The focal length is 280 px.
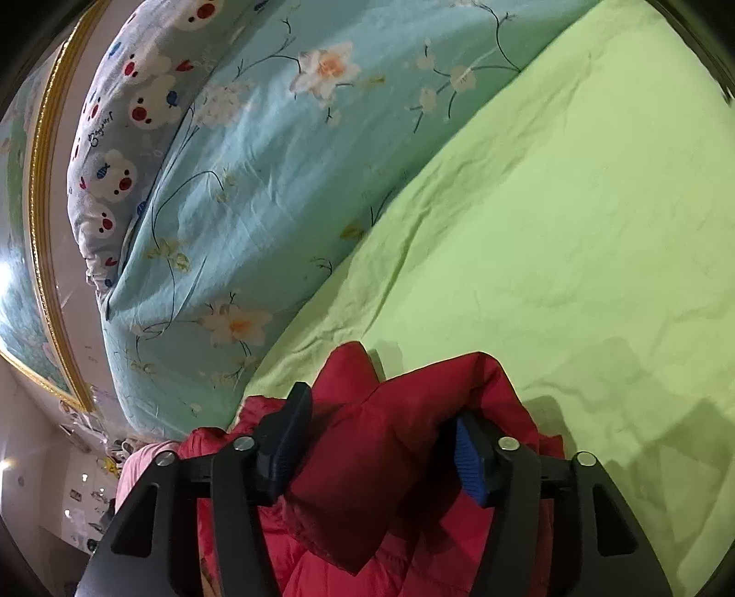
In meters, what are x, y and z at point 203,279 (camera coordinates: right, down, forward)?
(-0.197, -0.040, 0.288)

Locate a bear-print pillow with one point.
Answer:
(124, 119)

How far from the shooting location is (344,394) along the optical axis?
0.223m

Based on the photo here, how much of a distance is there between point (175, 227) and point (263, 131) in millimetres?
149

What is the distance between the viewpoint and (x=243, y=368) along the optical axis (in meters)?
0.424

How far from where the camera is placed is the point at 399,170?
0.247 m

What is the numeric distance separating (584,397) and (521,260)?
0.322 feet

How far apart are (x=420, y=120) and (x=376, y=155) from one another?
5.4 centimetres

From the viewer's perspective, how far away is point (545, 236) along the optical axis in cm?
15.6

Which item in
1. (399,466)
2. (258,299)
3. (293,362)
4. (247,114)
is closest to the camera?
(399,466)

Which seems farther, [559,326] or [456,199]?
[456,199]

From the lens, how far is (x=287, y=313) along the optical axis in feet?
1.177

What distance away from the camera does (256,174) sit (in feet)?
0.766

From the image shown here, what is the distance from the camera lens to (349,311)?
1.040 feet

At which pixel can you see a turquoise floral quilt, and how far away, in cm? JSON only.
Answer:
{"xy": [257, 183], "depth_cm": 23.9}

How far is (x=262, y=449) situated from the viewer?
0.072 metres

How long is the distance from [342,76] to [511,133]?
15.7 centimetres

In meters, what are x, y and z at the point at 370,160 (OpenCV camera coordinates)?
(-0.002, -0.143, 0.237)

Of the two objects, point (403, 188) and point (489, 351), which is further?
point (403, 188)
